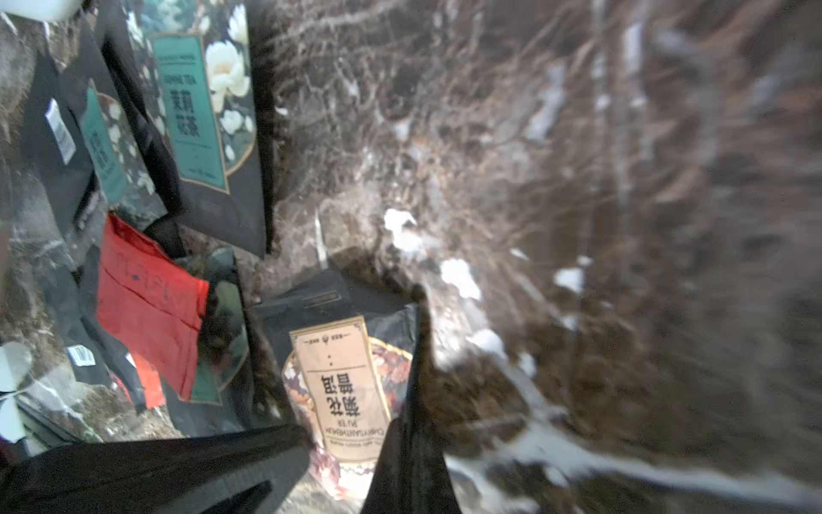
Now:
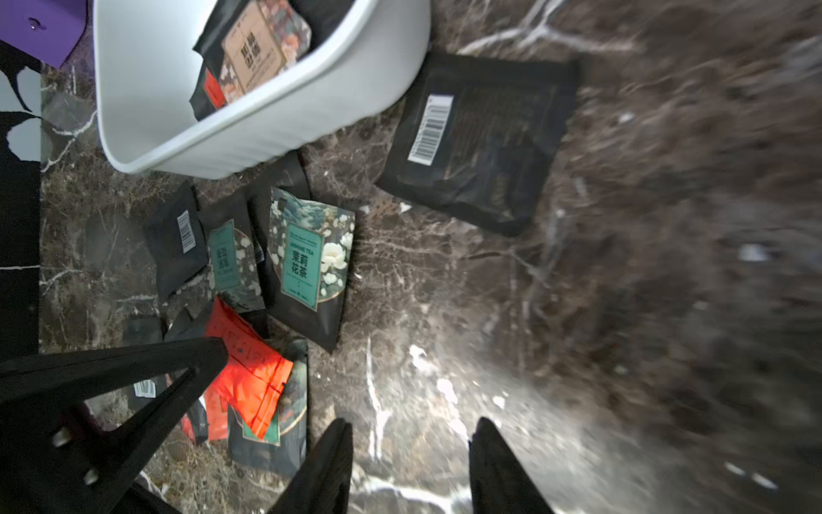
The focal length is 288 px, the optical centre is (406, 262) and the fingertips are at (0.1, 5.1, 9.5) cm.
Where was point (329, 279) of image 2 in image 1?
[231, 122]
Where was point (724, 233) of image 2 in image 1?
out of view
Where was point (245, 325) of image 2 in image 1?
[147, 244]
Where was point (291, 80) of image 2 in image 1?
out of view
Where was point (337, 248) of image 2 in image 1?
[228, 52]
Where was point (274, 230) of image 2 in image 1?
[145, 73]
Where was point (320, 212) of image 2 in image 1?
out of view
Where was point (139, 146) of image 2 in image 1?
out of view
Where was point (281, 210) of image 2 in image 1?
[141, 25]
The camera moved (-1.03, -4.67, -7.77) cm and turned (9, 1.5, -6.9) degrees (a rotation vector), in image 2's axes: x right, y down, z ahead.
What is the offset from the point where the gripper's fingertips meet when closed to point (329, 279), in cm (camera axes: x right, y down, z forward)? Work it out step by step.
In image 1: (231, 122)
Lens distortion: small
Corrected for the turn = (231, 122) rotated by (-9, -1.5, 6.9) degrees = (247, 154)
Parallax in y = 154 - 279 = -125 px
Pixels from centre = 154 - 262 = -108 px
Depth = (focal length × move down - pixels from centre × move ahead) / parallax = (288 × (-4.67) - (-108) × (-7.77)) / (-125) = (-1344.96 - 839.16) / (-125) = -2184.12 / (-125) = 17.5 cm
Right of the camera = (x - centre x) × depth / focal length = (329 - 406) × 17.5 / 288 = -4.7 cm
Down from the camera = (y - centre y) × depth / focal length = (279 - 262) × 17.5 / 288 = 1.0 cm
Offset = (right, down, depth) - fingertips = (-4.7, 1.0, 17.5) - (0.1, 5.1, 9.5) = (-4.8, -4.1, 8.0) cm
Between the fingers? no
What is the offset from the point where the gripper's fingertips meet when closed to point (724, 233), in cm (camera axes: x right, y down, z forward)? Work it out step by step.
In image 1: out of view, so can't triangulate
Estimated depth ≈ 11.1 cm
Right of the camera = (x - centre x) × depth / focal length = (724 - 406) × 11.1 / 288 = 12.3 cm
Down from the camera = (y - centre y) × depth / focal length = (233 - 262) × 11.1 / 288 = -1.1 cm
Offset = (right, down, depth) - fingertips = (12.3, -1.1, 11.1) - (0.1, 5.1, 9.5) = (12.2, -6.2, 1.6) cm
Between the fingers? no
